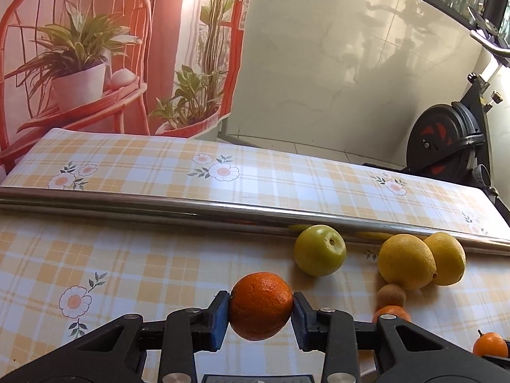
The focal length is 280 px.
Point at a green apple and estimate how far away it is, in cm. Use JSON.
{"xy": [319, 251], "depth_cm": 23.5}
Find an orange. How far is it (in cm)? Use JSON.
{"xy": [260, 305], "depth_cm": 13.0}
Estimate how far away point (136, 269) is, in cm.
22.9
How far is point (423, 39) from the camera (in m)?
0.991
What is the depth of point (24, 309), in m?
0.173
